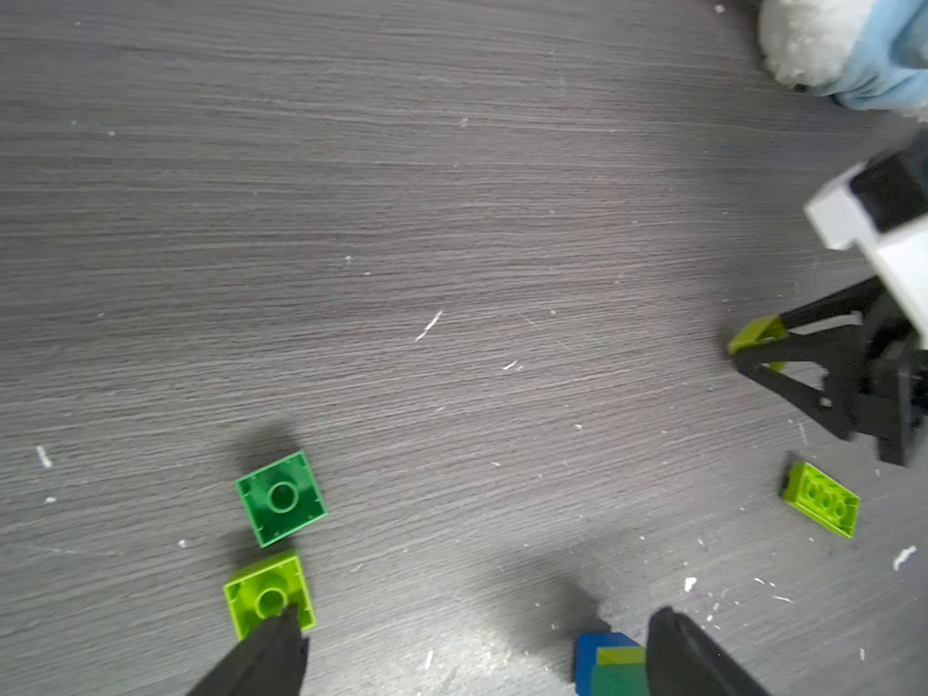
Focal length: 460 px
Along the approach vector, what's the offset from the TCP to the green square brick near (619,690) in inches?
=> About 2.7 inches.
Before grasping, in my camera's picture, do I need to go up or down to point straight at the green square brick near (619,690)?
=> Down.
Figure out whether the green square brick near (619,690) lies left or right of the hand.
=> Right.
